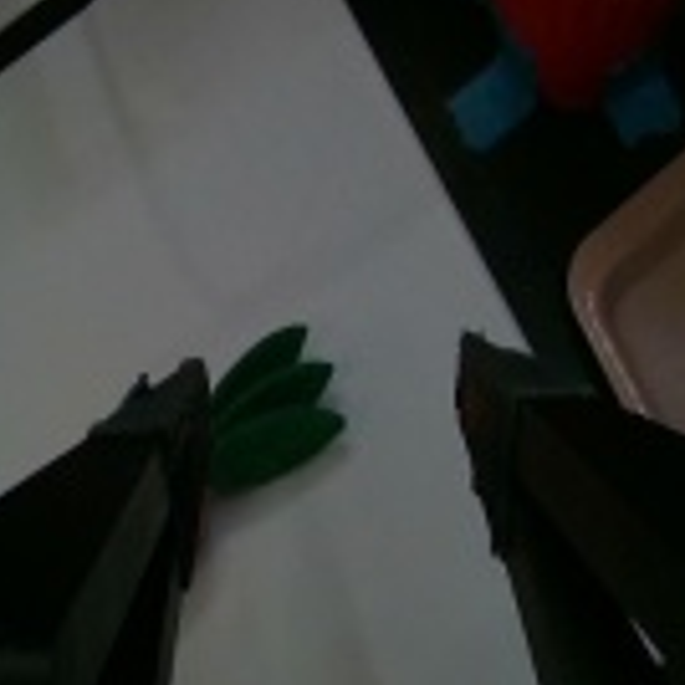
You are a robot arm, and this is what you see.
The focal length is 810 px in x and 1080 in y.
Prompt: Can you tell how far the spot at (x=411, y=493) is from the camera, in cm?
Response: 28.6 centimetres.

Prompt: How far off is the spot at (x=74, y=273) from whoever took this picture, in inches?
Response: 13.7 inches.

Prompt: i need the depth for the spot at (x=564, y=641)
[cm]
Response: 11.5 centimetres.

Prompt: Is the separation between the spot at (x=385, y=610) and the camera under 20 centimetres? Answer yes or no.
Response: No.

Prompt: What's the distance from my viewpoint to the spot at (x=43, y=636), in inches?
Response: 2.9 inches.

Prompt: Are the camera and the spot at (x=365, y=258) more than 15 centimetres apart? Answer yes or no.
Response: Yes.

